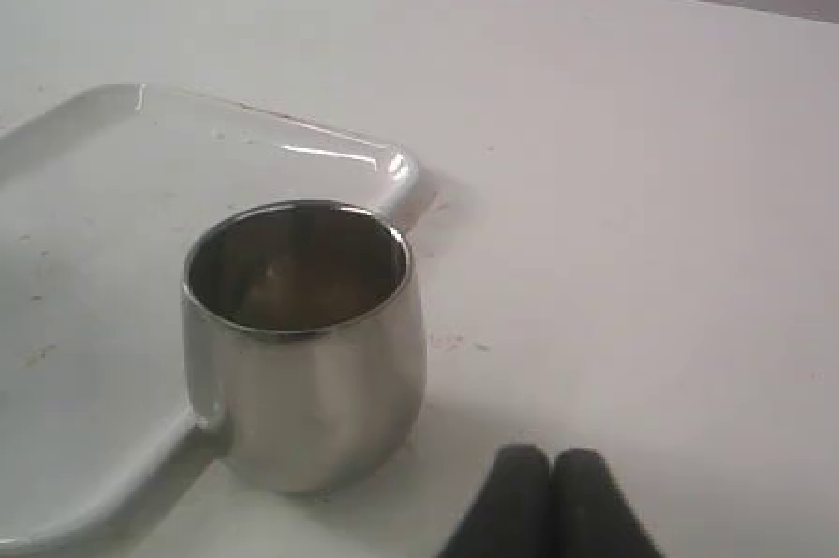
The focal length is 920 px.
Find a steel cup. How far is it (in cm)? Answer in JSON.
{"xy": [304, 345], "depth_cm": 27.5}
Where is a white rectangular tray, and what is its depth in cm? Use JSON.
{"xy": [66, 234], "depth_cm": 41.4}
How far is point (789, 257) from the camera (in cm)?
43.2
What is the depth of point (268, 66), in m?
0.564
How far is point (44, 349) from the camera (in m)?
0.354
